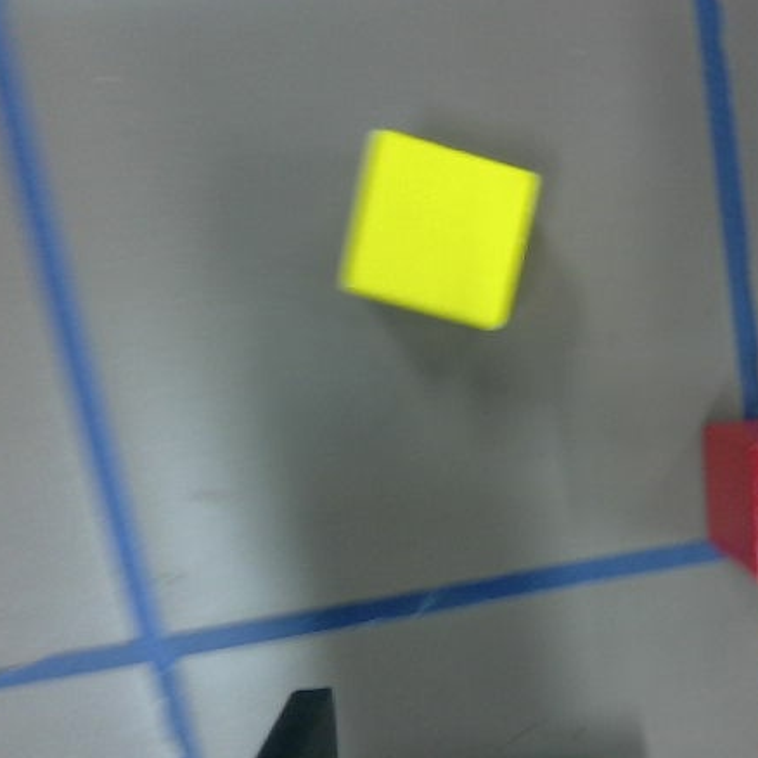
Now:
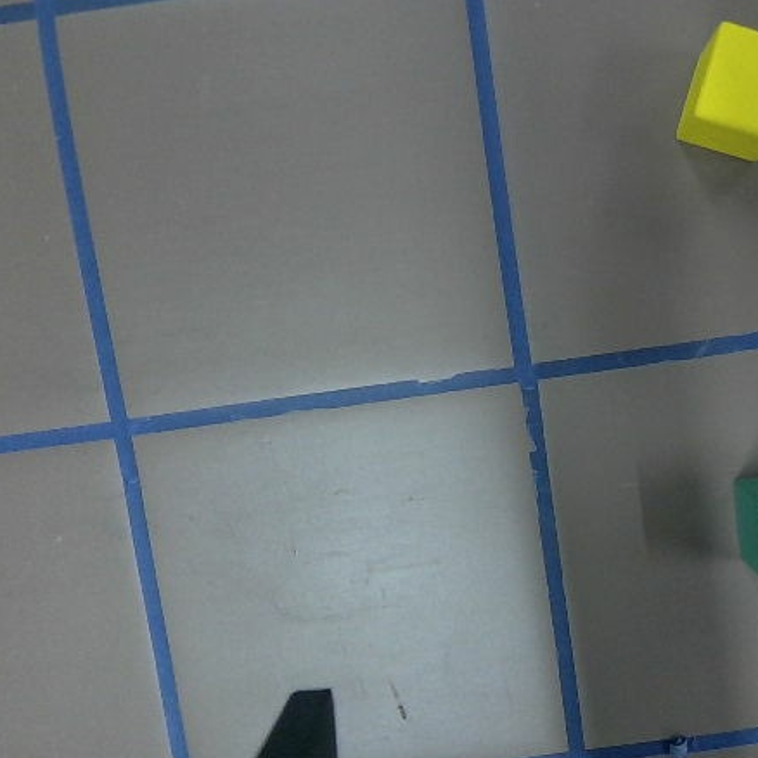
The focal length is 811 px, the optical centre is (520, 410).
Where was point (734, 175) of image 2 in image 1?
[456, 348]
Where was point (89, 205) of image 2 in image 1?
out of view
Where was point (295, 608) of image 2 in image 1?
out of view
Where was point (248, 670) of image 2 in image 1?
out of view
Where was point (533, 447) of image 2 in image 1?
[182, 753]
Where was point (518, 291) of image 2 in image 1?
[133, 530]
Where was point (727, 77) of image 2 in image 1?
[402, 220]
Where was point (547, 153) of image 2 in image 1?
[158, 320]
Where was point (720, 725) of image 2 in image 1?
out of view
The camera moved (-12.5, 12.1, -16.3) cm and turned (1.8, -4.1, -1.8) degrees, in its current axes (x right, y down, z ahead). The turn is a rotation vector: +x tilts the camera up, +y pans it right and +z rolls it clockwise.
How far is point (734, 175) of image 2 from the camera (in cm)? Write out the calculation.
Same point in image 1: (456, 348)
Lens distortion: small
Without the rotation = (456, 348) rotated by (-1.8, 4.1, 1.8) degrees = (516, 373)
Parallax in x = 516 - 734 = -218 px
Pixels from centre = 516 - 520 = -4 px
Depth = (focal length * move right - pixels from centre * move ahead) / parallax = (811 * (-12.5) - (-4) * (-16.3)) / (-218) = (-10137.5 - 65.2) / (-218) = -10202.7 / (-218) = 46.8 cm
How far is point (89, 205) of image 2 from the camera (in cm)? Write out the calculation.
Same point in image 1: out of view, so can't triangulate
Depth by eye ≈ 46.9 cm
